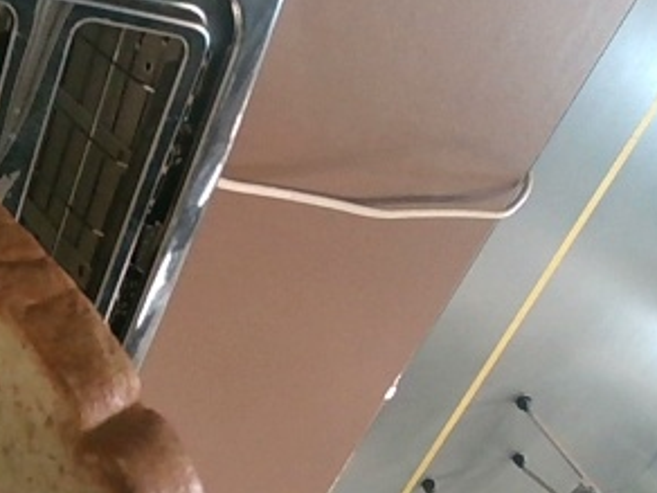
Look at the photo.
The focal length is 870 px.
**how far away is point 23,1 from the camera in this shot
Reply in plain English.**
In this image, the depth of point 23,1 is roughly 19.8 cm.

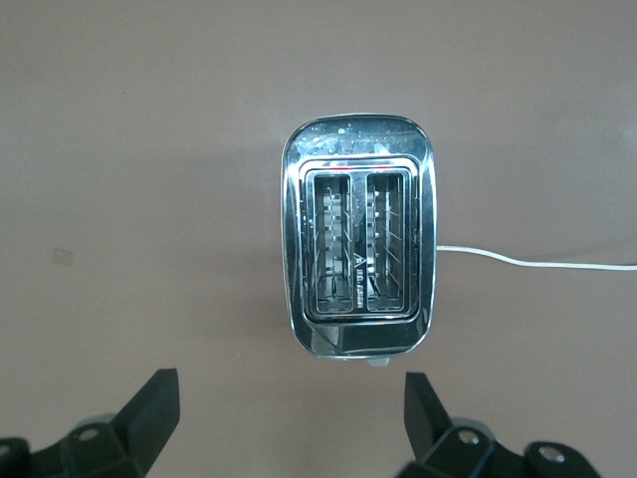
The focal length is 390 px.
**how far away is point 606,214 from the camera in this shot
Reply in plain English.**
In this image, the depth of point 606,214 is roughly 56.1 cm.

